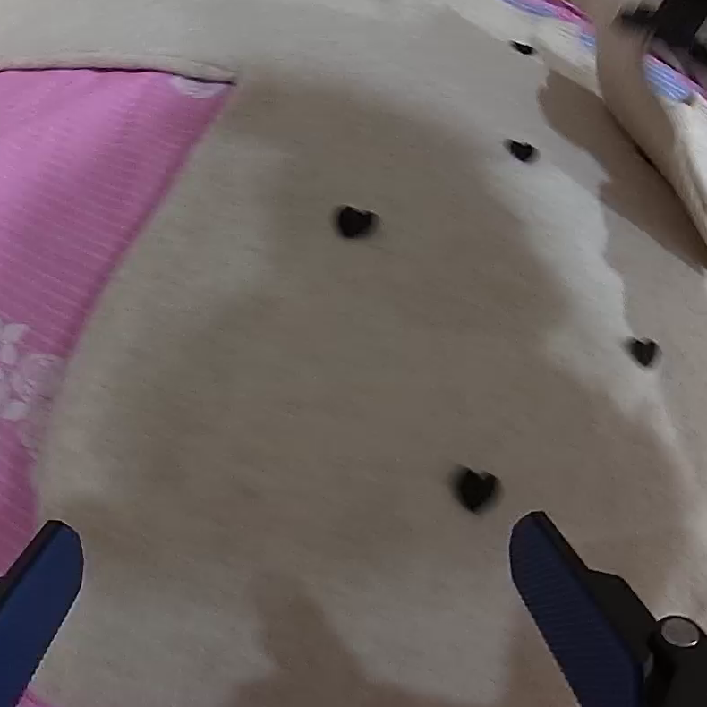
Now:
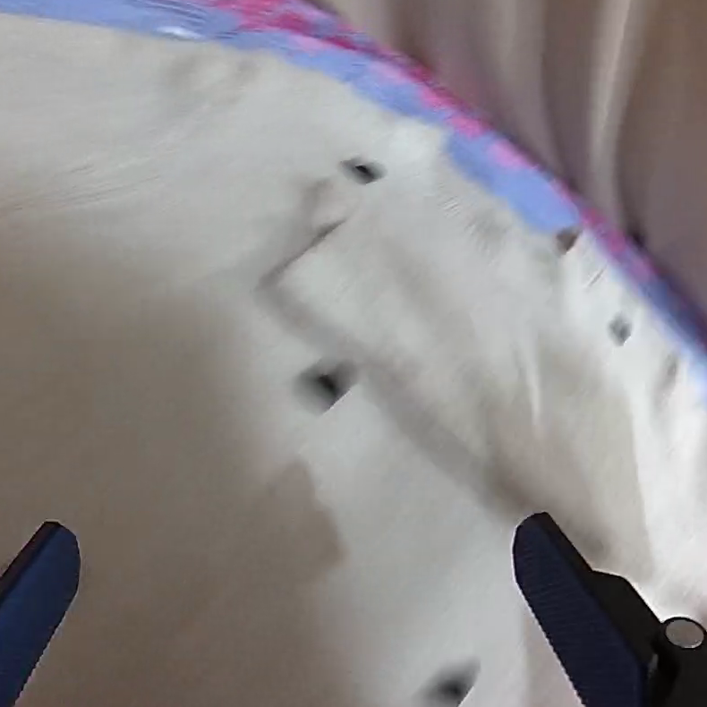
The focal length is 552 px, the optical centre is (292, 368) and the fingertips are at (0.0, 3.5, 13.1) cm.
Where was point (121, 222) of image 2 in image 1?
[376, 68]
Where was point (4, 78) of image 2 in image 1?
out of view
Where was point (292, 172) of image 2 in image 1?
[478, 47]
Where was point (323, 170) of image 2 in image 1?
[501, 48]
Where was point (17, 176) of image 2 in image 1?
[292, 43]
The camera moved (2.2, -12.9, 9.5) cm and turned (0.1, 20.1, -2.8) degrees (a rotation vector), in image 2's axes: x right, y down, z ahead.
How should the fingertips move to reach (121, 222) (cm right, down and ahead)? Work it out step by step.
Same point in image 1: (376, 68)
Lens distortion: too large to triangulate
Depth ≈ 21.4 cm
Right of the camera ≈ -7.1 cm
Down from the camera ≈ -6.0 cm
From the fingertips = (right, down, depth) − fingertips = (-7.1, -6.0, 21.4) − (0.0, 3.5, 13.1) = (-7.1, -9.5, 8.3) cm
Would closing now pinch that exact spot? no
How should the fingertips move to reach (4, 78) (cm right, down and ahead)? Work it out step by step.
Same point in image 1: out of view, so can't triangulate
Depth ≈ 21.7 cm
Right of the camera ≈ -14.2 cm
Down from the camera ≈ -14.3 cm
From the fingertips = (right, down, depth) − fingertips = (-14.2, -14.3, 21.7) − (0.0, 3.5, 13.1) = (-14.2, -17.8, 8.6) cm
Would closing now pinch that exact spot? no
